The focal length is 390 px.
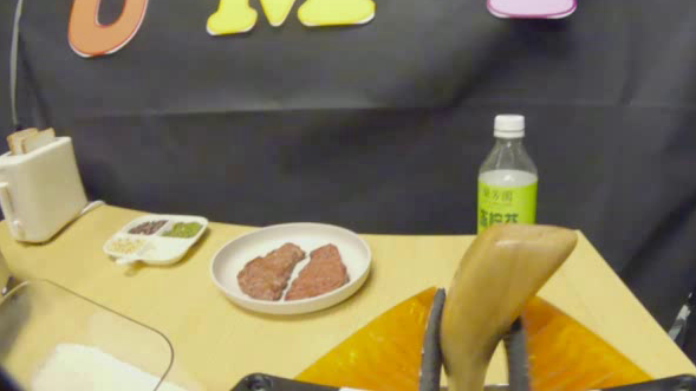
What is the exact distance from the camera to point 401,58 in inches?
24.82

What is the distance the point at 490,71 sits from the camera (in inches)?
23.45

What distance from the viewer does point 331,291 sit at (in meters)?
0.41

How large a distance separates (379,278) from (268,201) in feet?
1.25

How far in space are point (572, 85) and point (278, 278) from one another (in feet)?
1.95

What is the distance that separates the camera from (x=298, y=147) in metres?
0.72

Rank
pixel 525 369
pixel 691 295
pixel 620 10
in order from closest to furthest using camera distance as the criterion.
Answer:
pixel 525 369 → pixel 620 10 → pixel 691 295

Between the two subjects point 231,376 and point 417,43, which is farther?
point 417,43

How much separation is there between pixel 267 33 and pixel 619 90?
684 millimetres

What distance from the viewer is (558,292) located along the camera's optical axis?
36.2 centimetres

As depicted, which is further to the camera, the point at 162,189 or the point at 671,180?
the point at 162,189

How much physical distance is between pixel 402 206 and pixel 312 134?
0.23 meters

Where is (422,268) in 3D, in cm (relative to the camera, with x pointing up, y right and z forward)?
(-10.5, 8.9, 46.4)

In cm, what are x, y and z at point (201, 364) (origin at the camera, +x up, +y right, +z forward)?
(-18.3, -15.6, 31.2)

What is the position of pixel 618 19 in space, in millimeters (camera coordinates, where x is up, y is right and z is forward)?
(365, 477, 490)

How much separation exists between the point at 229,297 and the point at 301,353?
11.8 cm

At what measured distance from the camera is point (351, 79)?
66.4cm

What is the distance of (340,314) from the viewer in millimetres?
389

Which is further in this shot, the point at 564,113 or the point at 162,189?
the point at 162,189

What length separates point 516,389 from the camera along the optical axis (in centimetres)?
7.2

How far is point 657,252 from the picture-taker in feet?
1.96

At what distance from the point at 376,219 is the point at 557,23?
1.771 ft

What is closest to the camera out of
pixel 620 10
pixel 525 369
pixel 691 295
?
pixel 525 369
